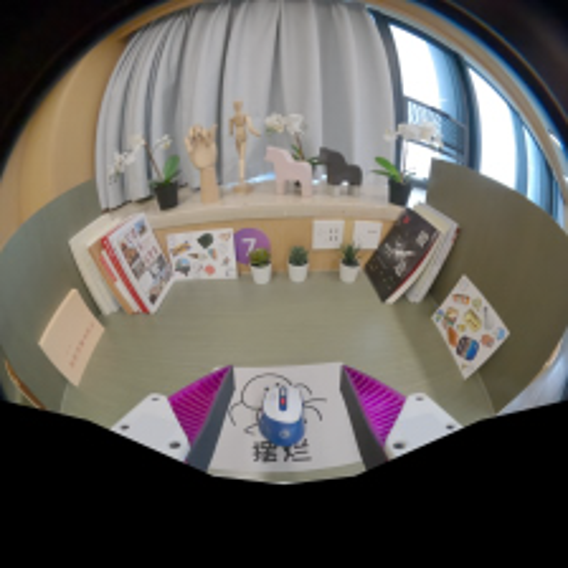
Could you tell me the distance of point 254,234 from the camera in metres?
0.607

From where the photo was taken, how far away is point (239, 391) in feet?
1.182

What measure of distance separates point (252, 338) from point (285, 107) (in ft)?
2.923

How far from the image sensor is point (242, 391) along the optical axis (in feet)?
1.185

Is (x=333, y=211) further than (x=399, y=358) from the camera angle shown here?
Yes

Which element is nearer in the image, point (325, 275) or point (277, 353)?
point (277, 353)

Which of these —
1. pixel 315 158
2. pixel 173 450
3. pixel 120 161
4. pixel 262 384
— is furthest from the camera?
pixel 315 158

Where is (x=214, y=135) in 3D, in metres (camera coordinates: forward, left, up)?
(0.495, 0.196, 0.412)

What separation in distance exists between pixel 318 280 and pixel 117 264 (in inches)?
21.79

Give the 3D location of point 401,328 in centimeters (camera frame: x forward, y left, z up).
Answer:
(47.6, -28.4, -10.9)

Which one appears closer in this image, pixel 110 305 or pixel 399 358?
pixel 399 358

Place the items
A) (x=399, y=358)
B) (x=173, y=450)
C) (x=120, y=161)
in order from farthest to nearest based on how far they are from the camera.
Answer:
1. (x=120, y=161)
2. (x=399, y=358)
3. (x=173, y=450)

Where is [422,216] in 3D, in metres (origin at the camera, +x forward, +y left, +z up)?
(0.491, -0.368, 0.178)

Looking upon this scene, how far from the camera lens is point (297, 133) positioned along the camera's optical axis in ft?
2.133

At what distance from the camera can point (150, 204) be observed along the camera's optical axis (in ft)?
2.343

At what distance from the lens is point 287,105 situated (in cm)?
70.1

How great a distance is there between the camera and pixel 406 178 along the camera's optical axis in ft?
1.850

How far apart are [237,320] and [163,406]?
1.415ft

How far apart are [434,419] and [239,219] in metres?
0.598

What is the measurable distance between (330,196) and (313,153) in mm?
294

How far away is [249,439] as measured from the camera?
28.5 centimetres

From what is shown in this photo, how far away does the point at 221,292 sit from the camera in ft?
1.966

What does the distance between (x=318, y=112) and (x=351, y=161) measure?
0.252 m
